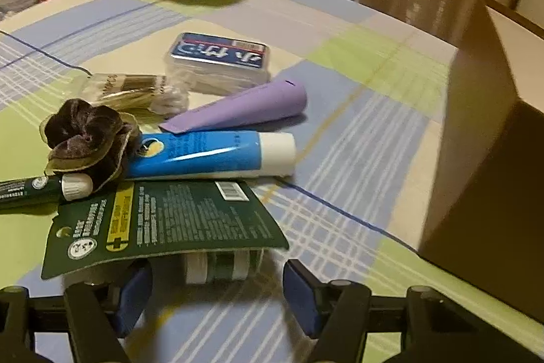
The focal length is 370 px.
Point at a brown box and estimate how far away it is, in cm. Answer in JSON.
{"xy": [523, 219], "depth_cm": 14.2}
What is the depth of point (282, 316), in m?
0.169
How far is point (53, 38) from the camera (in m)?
0.354
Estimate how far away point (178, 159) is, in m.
0.218
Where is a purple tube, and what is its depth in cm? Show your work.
Position in the image: (279, 98)
Endpoints: (159, 124), (305, 92)
Span in pixels = sqrt((305 - 159)**2 + (124 - 92)**2) = 149 px
True span ~ 11.3 cm
Distance from the camera = focal length * true span / span in pixels = 370 * 11.3 / 149 = 28.1 cm
